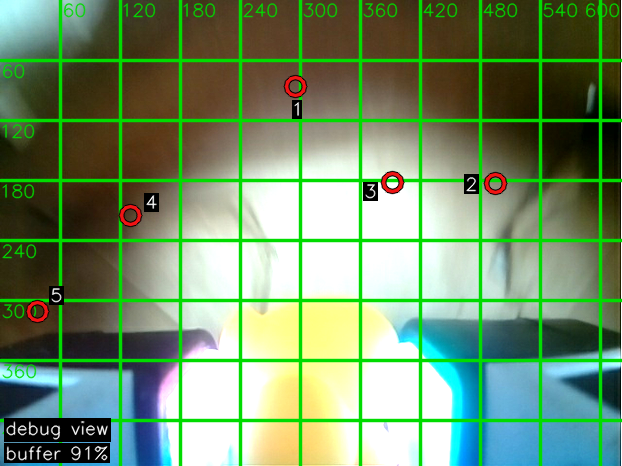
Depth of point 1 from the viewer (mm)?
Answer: 120 mm.
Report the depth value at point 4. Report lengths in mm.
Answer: 141 mm.
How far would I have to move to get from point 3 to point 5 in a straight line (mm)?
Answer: 172 mm.
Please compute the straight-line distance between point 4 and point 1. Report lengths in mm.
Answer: 90 mm.
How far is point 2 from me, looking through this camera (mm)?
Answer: 132 mm.
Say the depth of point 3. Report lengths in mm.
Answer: 136 mm.
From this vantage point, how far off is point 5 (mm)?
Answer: 141 mm.
